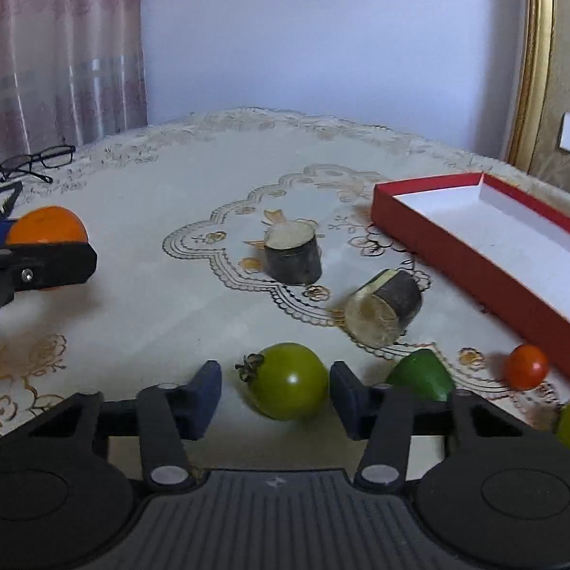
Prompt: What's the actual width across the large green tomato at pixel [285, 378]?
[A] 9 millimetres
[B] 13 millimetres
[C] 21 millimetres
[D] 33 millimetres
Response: D

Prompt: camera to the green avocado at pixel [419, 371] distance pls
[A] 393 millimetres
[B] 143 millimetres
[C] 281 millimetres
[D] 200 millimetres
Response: B

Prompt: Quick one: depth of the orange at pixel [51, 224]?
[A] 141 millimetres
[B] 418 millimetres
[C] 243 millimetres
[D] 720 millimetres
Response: A

